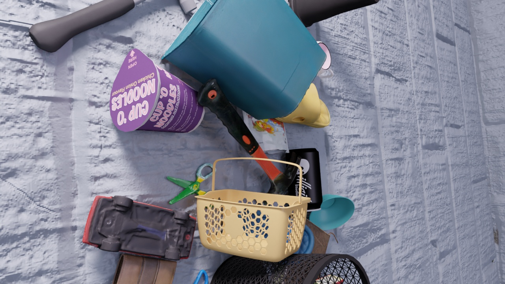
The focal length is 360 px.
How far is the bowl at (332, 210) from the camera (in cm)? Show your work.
Edges: (344, 197), (321, 229)
Real size across the view: about 10.2 cm
Size in the image = sqrt((344 - 321)^2 + (229 - 197)^2) = 39 px
Distance = focal length * real size / size in the image = 360 * 10.2 / 39 = 94.2 cm
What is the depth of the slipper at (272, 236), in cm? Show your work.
Edges: (229, 212), (306, 212)
Real size across the view: about 16.7 cm
Size in the image = 306 - 229 = 77 px
Distance = focal length * real size / size in the image = 360 * 16.7 / 77 = 78.1 cm
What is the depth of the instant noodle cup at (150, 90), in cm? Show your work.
Edges: (109, 110), (204, 110)
Real size across the view: about 16.0 cm
Size in the image = 204 - 109 = 95 px
Distance = focal length * real size / size in the image = 360 * 16.0 / 95 = 60.6 cm
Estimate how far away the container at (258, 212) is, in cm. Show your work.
Edges: (196, 201), (310, 200)
Real size across the view: about 20.6 cm
Size in the image = sqrt((310 - 196)^2 + (201 - 200)^2) = 114 px
Distance = focal length * real size / size in the image = 360 * 20.6 / 114 = 65.1 cm
